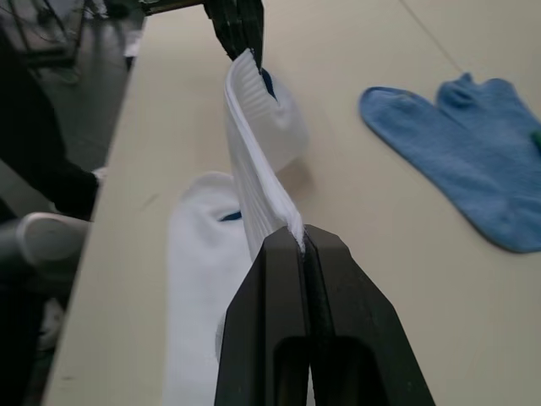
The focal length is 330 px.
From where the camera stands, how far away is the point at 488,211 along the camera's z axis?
25.8 cm

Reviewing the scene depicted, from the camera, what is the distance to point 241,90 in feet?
0.589

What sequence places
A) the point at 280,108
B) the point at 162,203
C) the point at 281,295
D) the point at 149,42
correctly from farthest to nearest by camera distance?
the point at 149,42, the point at 162,203, the point at 280,108, the point at 281,295

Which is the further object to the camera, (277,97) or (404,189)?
(404,189)

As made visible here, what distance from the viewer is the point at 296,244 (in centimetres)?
8.0

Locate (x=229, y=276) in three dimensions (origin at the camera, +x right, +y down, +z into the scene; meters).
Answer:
(-0.028, 0.050, 0.224)

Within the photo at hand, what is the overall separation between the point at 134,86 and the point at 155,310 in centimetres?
25.5

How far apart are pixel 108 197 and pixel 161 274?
0.282 feet

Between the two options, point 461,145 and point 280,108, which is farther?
point 461,145

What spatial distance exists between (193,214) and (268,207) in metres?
0.161

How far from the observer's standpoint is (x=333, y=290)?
2.58 inches

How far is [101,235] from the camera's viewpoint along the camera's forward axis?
0.244 meters

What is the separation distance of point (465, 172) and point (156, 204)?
258 mm

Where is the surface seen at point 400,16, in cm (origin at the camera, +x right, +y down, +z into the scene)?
(18.7, -26.8, 47.0)

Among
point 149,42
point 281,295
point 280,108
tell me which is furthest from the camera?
point 149,42

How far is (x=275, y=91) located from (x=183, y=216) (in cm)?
11.5

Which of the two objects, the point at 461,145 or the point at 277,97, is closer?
the point at 277,97

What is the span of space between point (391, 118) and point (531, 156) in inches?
4.97

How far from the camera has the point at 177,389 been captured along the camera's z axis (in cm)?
18.5

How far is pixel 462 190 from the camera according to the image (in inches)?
10.71

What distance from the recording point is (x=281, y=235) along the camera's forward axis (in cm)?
8.4

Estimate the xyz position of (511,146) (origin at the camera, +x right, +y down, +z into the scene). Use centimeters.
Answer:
(22.1, -5.1, 30.0)

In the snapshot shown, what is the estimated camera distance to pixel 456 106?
1.103 ft
